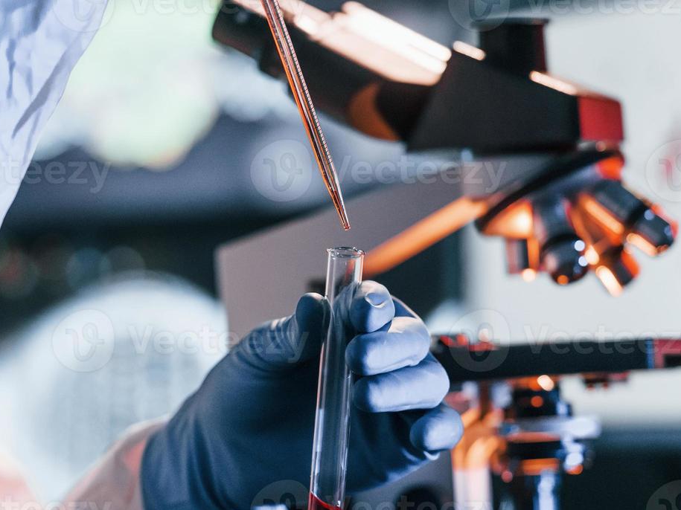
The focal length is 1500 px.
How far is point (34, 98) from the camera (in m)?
0.656
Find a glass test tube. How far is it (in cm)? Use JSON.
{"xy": [330, 418], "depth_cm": 60.5}
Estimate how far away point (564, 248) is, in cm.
77.0
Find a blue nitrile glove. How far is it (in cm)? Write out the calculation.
Pixel: (280, 421)
Edges: (146, 504), (429, 340)
Apparent span = sqrt((429 - 146)**2 + (504 - 340)**2) = 327 px
Actual span ~ 15.4 cm
Distance = focal length * actual span / apparent span = 1500 * 15.4 / 327 = 70.6 cm
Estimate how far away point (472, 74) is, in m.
0.759
